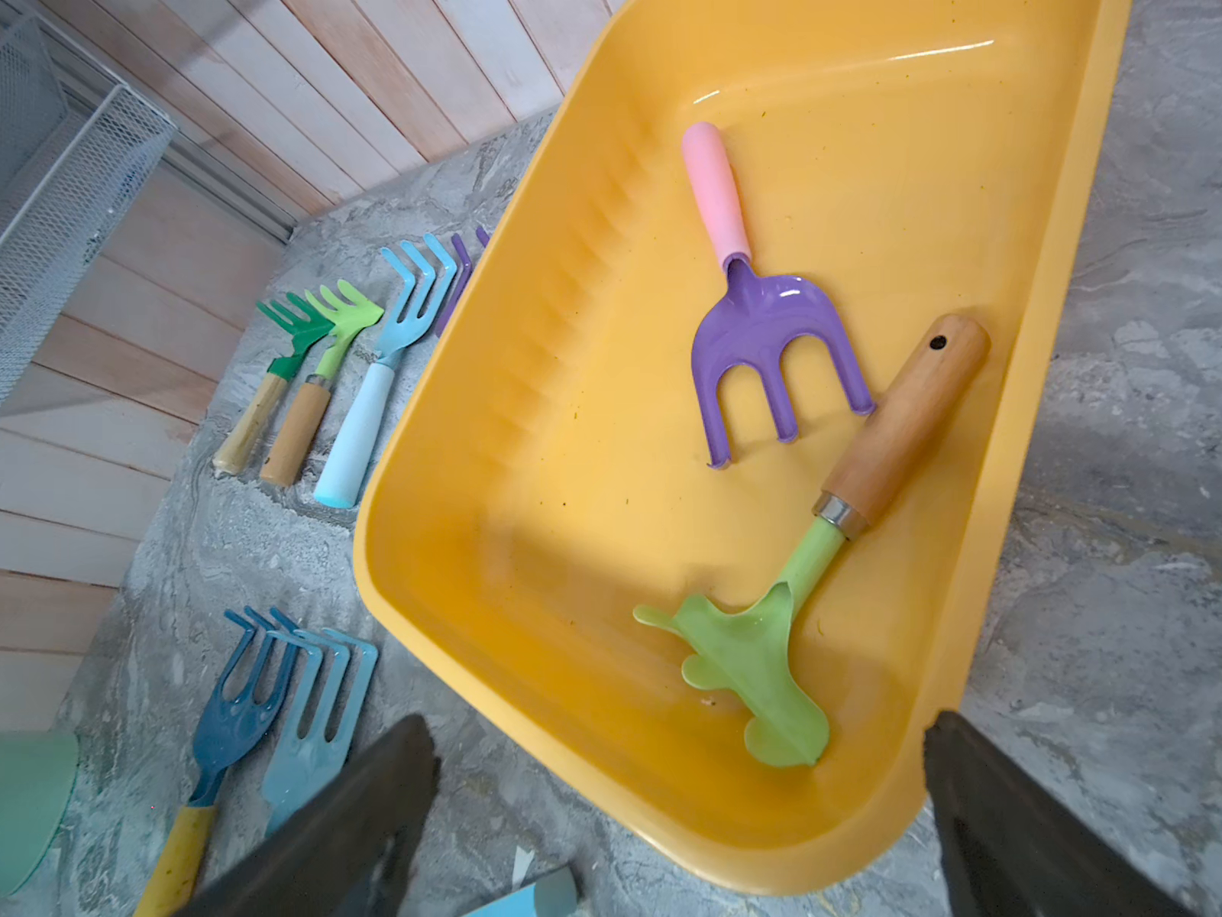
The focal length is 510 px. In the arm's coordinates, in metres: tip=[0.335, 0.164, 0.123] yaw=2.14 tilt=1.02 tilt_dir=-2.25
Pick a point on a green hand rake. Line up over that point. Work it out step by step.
Green hand rake: at (755, 668)
Where the gripper would land: (819, 740)
Offset right in the picture ~ -0.021 m
Offset up in the picture ~ 0.022 m
Picture right, in the arm's axes = (cos(yaw), sin(yaw)) = (cos(2.14), sin(2.14)) = (-0.539, 0.842)
Picture up, in the arm's axes = (-sin(yaw), cos(yaw)) = (-0.842, -0.539)
Move = offset right * picture right + offset up * picture up = -0.021 * (-0.539, 0.842) + 0.022 * (-0.842, -0.539) = (-0.007, -0.030) m
Goal = tip + move = (0.335, 0.164) + (-0.007, -0.030) = (0.328, 0.134) m
Distance to move = sqrt((-0.007)**2 + (-0.030)**2) = 0.031 m
Already lined up (within 0.02 m)? 0.031 >= 0.02, so no
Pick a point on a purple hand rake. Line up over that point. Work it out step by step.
Purple hand rake: at (763, 333)
Where the gripper would land: (819, 740)
Offset right in the picture ~ -0.007 m
Offset up in the picture ~ 0.158 m
Picture right, in the arm's axes = (cos(yaw), sin(yaw)) = (cos(2.14), sin(2.14)) = (-0.539, 0.842)
Picture up, in the arm's axes = (-sin(yaw), cos(yaw)) = (-0.842, -0.539)
Move = offset right * picture right + offset up * picture up = -0.007 * (-0.539, 0.842) + 0.158 * (-0.842, -0.539) = (-0.129, -0.091) m
Goal = tip + move = (0.335, 0.164) + (-0.129, -0.091) = (0.206, 0.073) m
Distance to move = sqrt((-0.129)**2 + (-0.091)**2) = 0.158 m
Already lined up (within 0.02 m)? 0.158 >= 0.02, so no
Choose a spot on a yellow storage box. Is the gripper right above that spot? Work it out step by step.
Yellow storage box: at (535, 396)
Where the gripper would land: (819, 740)
Offset right in the picture ~ -0.133 m
Offset up in the picture ~ 0.154 m
Picture right, in the arm's axes = (cos(yaw), sin(yaw)) = (cos(2.14), sin(2.14)) = (-0.539, 0.842)
Picture up, in the arm's axes = (-sin(yaw), cos(yaw)) = (-0.842, -0.539)
Move = offset right * picture right + offset up * picture up = -0.133 * (-0.539, 0.842) + 0.154 * (-0.842, -0.539) = (-0.058, -0.195) m
Goal = tip + move = (0.335, 0.164) + (-0.058, -0.195) = (0.277, -0.031) m
Distance to move = sqrt((-0.058)**2 + (-0.195)**2) = 0.203 m
Lined up (within 0.02 m)? 0.203 >= 0.02, so no
